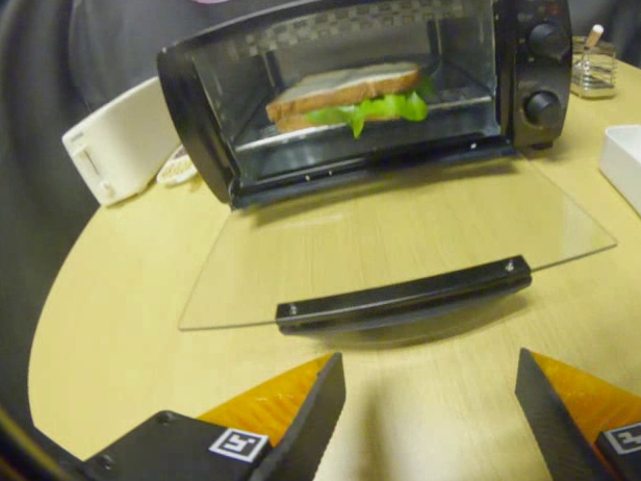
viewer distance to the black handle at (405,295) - 6.3 in
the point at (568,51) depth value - 7.4 in
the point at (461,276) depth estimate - 6.2 in
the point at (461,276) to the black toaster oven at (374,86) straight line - 7.6 in
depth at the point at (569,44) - 7.2 in
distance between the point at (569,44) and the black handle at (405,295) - 10.7 in
